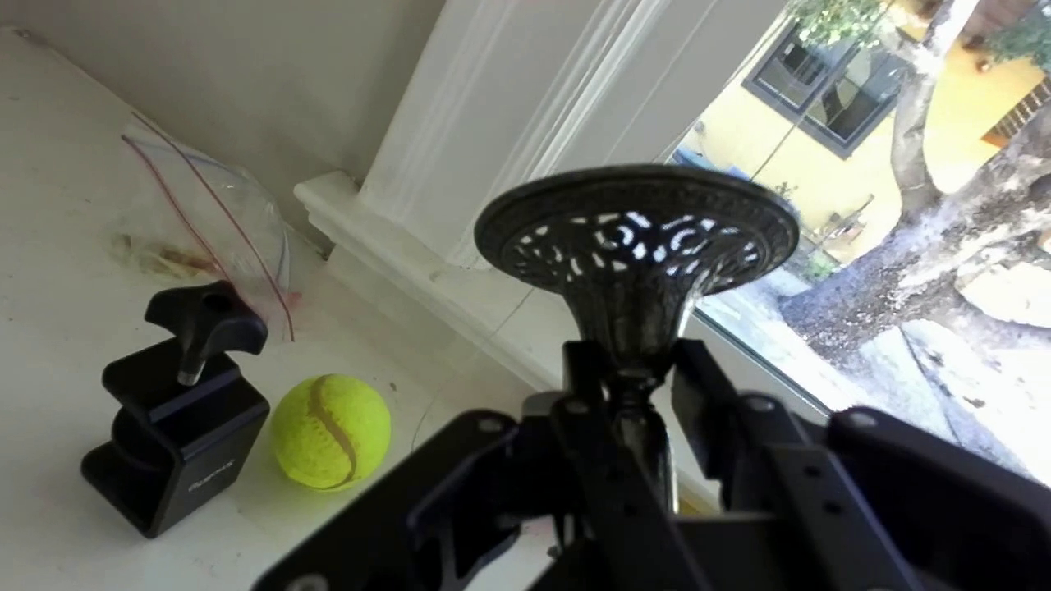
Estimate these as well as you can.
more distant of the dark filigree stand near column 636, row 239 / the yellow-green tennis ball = yellow-green tennis ball
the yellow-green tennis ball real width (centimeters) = 6.1
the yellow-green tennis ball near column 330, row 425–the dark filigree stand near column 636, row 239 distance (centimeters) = 22.2
